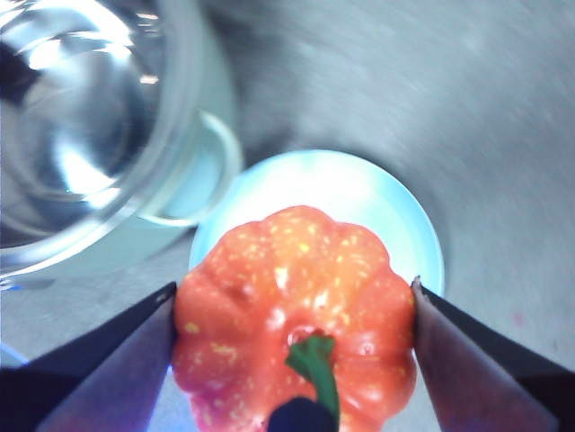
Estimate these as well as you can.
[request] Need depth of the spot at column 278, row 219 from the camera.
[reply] Around 129 mm.
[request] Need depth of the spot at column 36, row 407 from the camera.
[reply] Around 72 mm.
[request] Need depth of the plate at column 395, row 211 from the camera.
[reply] Around 338 mm.
